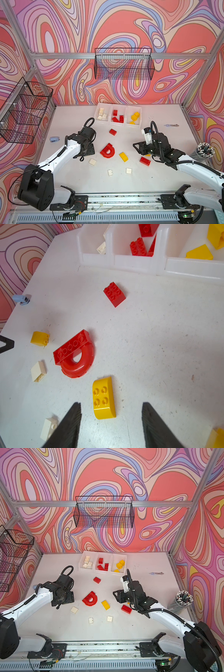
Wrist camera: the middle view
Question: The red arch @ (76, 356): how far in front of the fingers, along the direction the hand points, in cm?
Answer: 19.2 cm.

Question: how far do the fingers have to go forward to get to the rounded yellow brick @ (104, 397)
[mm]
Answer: 90 mm.

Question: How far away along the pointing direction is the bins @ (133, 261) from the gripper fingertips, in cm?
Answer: 24.3 cm.

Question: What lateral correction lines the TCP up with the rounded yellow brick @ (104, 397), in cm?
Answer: Left 1.1 cm.

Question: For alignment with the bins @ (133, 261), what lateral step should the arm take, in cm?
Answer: Right 4.6 cm.

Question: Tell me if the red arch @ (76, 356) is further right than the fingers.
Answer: No.

